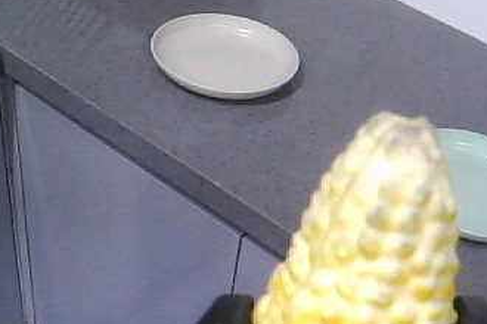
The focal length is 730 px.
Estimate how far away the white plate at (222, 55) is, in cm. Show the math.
Real span ≈ 19.5 cm
Opposite edges: (150, 44), (297, 68)
Span in the image = √((297 − 150)² + (68 − 44)²) = 149 px
Depth = focal length × real span / span in the image = 730 × 19.5 / 149 = 95.5 cm
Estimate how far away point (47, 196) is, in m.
1.064
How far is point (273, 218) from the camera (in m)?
0.800
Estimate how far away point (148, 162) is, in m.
0.876
